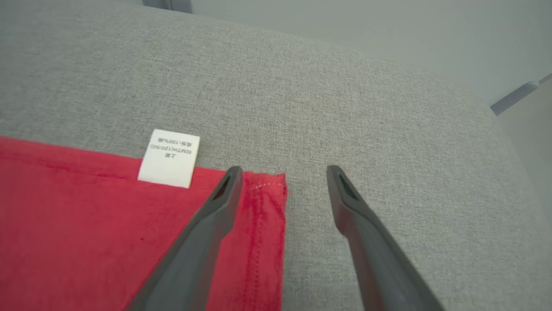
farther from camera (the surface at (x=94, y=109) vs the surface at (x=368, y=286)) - The surface at (x=94, y=109).
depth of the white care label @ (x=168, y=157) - 12.2 centimeters.
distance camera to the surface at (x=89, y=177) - 11.1 centimeters.
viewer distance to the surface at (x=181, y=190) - 12.1 centimeters.
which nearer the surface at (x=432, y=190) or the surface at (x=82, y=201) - The surface at (x=82, y=201).
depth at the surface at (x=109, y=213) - 10.6 centimeters.
